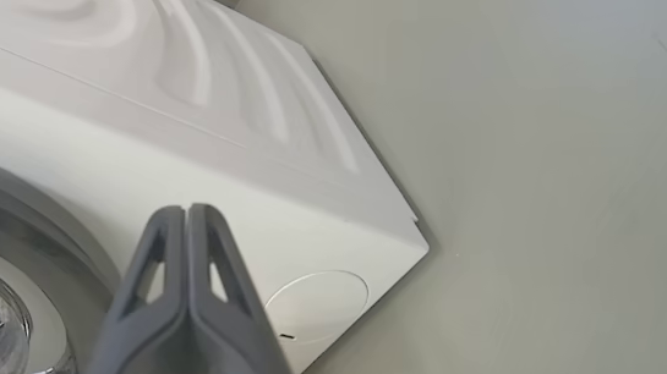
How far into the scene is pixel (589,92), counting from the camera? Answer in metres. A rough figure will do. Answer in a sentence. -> The depth of pixel (589,92) is 0.53 m.
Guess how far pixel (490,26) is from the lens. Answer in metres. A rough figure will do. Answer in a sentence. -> Looking through the camera, pixel (490,26) is about 0.63 m away.
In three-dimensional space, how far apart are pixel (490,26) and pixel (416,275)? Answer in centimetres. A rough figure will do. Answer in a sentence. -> distance from pixel (490,26) to pixel (416,275) is roughly 25 cm
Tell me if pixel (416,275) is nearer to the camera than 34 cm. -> No.
